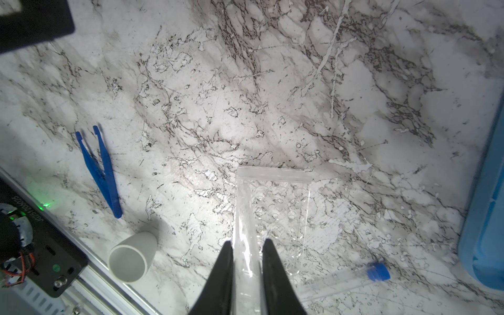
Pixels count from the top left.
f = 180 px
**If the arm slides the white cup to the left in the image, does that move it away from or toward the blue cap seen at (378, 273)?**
Away from

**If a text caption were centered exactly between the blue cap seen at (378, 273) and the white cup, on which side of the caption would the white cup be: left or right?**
Left

